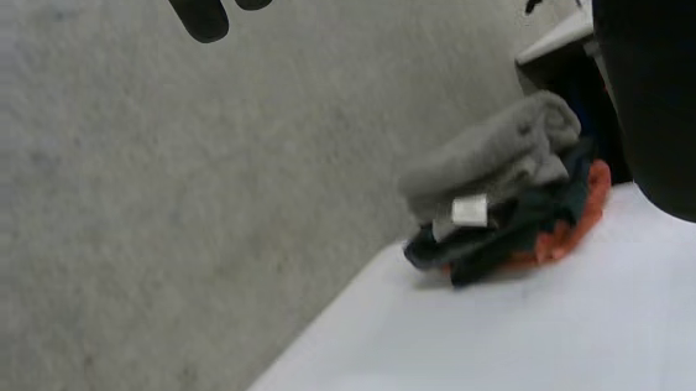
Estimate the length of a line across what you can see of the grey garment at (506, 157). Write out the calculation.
True size ≈ 25.1 cm
Edges: (410, 210), (577, 119)
Apparent size = sqrt((577 - 410)^2 + (210 - 119)^2) = 190 px
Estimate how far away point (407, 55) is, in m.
1.22
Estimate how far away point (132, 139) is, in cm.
66.1
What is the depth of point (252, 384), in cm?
68.7
